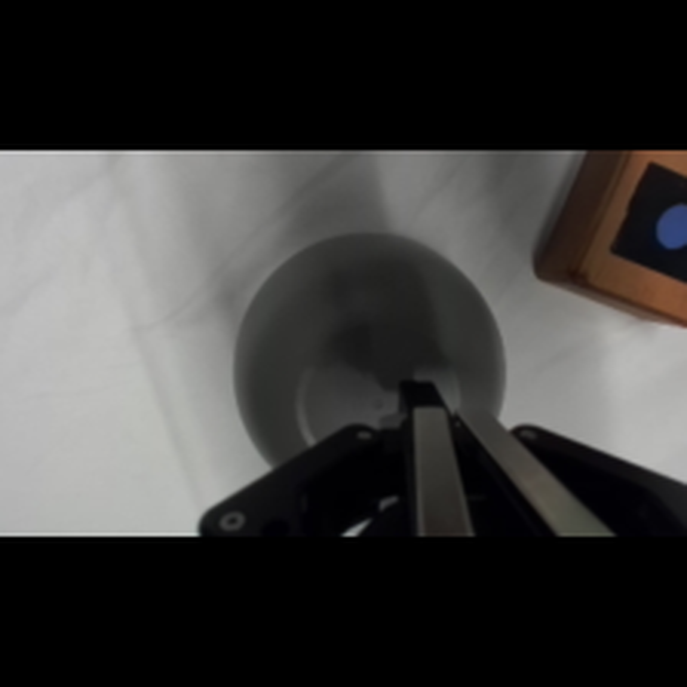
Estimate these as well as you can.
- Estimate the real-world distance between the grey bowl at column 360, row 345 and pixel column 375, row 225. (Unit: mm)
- 93 mm.
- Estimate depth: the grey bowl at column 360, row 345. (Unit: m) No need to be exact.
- 0.18 m.
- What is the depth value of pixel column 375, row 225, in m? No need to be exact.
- 0.23 m.
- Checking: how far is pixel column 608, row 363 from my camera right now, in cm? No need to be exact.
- 26 cm.
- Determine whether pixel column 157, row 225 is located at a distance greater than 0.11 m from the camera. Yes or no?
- Yes.
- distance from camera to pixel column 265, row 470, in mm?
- 267 mm.
